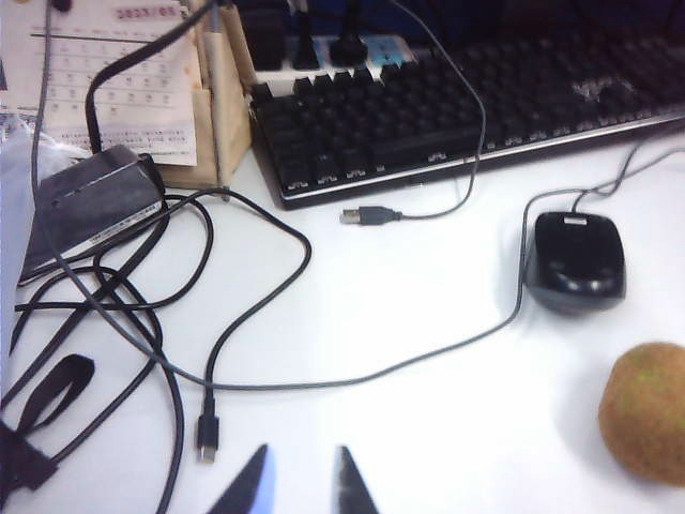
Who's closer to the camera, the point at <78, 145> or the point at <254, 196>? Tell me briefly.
Closer: the point at <78, 145>
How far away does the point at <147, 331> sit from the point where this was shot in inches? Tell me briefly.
Close to 11.8 inches.
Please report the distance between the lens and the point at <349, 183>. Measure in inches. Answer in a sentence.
The depth is 15.1 inches.
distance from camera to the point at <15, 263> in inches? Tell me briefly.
Estimated at 10.5 inches.
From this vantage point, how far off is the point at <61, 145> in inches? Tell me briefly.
Estimated at 13.1 inches.
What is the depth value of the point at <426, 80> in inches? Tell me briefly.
18.1 inches or so.
